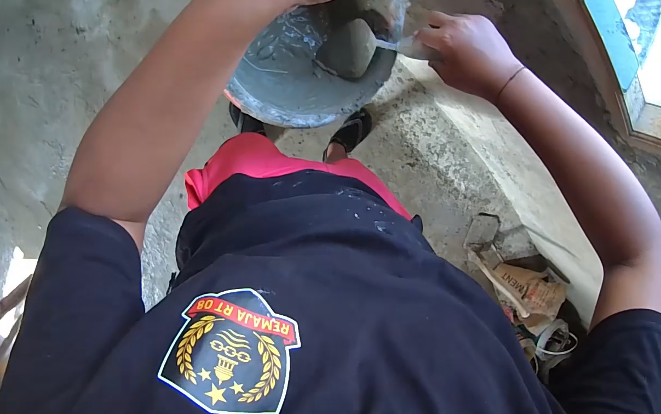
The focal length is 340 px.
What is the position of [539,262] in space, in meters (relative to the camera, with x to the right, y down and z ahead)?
(1.278, 0.356, 1.756)

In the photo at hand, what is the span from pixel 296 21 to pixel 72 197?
1.570ft

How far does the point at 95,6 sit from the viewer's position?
36.60 inches

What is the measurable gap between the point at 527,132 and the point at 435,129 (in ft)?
3.542

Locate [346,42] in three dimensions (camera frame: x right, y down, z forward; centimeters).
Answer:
(2.9, -25.4, 48.2)

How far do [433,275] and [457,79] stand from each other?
0.722 feet

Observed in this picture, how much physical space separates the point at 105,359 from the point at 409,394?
0.184 metres

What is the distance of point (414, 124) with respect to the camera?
4.367ft

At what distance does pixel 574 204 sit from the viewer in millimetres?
289

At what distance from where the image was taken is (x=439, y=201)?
1.514 metres

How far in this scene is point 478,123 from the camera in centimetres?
106.2

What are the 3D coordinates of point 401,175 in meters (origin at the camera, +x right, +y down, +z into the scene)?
(0.314, -0.136, 1.457)

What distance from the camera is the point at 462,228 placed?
1.592 m

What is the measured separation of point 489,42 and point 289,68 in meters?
0.341

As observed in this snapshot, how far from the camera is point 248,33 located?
0.183m

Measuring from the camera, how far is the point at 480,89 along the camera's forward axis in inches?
13.06

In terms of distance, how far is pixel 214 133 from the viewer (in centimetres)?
124.3
